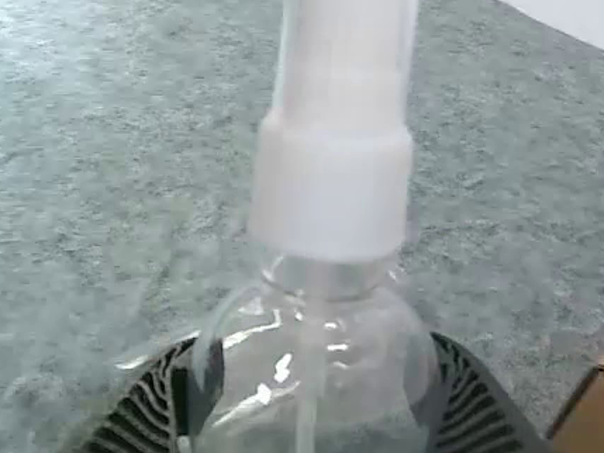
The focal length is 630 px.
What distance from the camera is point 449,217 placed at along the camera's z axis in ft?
1.064

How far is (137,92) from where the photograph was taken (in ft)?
1.205

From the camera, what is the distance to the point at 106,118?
0.350 meters

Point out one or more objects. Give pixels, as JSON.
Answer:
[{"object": "clear bottle", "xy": [306, 443]}]

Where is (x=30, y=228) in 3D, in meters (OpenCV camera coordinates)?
(-0.123, 0.001, 0.297)

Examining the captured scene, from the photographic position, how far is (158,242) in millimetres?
298

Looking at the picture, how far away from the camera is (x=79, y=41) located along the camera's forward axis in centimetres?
40.0

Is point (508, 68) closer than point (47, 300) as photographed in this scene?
No

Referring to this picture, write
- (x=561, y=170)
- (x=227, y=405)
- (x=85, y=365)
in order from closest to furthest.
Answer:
(x=227, y=405)
(x=85, y=365)
(x=561, y=170)

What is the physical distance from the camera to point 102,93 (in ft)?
1.197

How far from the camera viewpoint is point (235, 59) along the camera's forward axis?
1.304 ft

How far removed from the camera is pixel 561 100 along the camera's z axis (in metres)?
0.399

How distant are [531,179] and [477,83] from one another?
0.294 feet

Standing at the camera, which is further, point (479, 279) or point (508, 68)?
point (508, 68)

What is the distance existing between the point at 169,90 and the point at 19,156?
8.9cm

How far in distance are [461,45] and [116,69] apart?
0.754ft

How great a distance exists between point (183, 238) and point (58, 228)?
56 mm

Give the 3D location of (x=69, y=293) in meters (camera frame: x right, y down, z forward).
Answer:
(-0.098, 0.028, 0.276)
